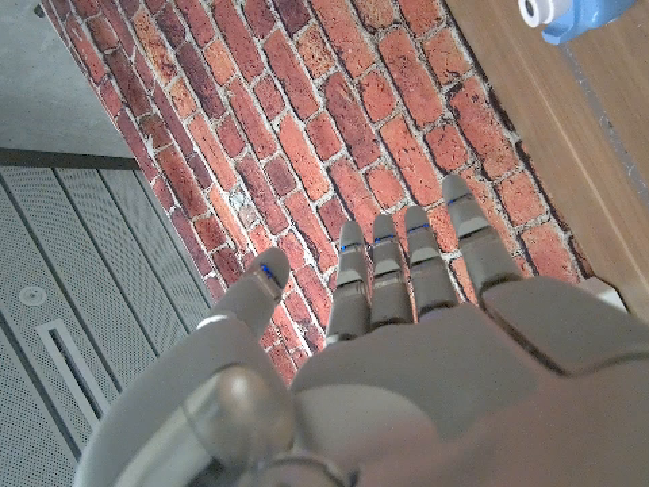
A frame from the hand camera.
Prompt: how much farther is pixel <110, 269> compared to pixel <46, 379>
Answer in centimeters. Round it. Write numbers in words.
Response: thirty-four centimetres

Prompt: Can you estimate how far pixel <46, 379> is from pixel <482, 29>? Answer in centimeters. Round it. Write numbers in words.
Response: one hundred fifty-five centimetres

Prompt: I need to know which of pixel <323, 300> and pixel <482, 29> is farther from the camera.
Response: pixel <323, 300>

Prompt: Need to know the nearer one: pixel <62, 328> or pixel <418, 192>.
Response: pixel <418, 192>

